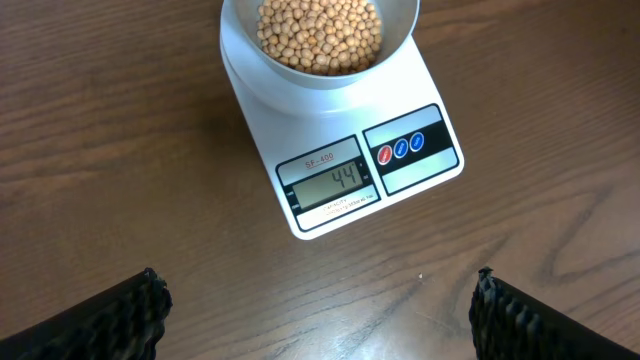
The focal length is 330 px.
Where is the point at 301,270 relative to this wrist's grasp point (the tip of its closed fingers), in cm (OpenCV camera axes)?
(-1.6, 3.7, 16.1)

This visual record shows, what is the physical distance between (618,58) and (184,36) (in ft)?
1.33

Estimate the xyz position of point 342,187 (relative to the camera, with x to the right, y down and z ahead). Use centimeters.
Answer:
(1.5, 0.5, 25.1)

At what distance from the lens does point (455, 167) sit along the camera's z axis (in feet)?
0.86

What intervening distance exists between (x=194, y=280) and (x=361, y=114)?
18.2 centimetres

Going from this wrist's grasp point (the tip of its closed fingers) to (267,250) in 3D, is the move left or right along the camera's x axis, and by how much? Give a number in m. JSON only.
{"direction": "left", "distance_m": 0.043}

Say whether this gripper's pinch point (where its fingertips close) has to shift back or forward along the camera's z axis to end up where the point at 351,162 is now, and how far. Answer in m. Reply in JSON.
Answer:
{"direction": "forward", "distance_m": 0.157}

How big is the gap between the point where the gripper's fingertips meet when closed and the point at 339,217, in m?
0.15

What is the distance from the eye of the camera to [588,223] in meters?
0.28

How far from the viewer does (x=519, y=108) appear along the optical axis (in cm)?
29.4

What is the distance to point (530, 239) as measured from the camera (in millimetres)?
278

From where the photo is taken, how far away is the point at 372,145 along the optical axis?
0.26 m

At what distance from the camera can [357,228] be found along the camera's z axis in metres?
0.27

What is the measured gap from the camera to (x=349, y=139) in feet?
0.83

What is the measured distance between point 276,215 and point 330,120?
0.09m

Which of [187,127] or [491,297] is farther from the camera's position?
[187,127]

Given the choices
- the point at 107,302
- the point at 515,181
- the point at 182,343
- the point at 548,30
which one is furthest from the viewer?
the point at 548,30

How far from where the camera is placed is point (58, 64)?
10.29 inches

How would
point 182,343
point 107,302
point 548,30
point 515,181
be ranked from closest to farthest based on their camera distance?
point 107,302 → point 182,343 → point 515,181 → point 548,30

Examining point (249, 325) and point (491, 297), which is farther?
point (249, 325)

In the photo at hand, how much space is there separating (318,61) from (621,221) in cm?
30.2

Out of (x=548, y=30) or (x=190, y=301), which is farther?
(x=548, y=30)

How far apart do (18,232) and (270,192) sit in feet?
0.62

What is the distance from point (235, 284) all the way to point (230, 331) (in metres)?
0.04

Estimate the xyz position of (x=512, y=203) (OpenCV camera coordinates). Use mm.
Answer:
(165, 20, 281)

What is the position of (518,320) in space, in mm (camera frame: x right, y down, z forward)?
(47, 33, 77)

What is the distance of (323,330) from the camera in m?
0.25
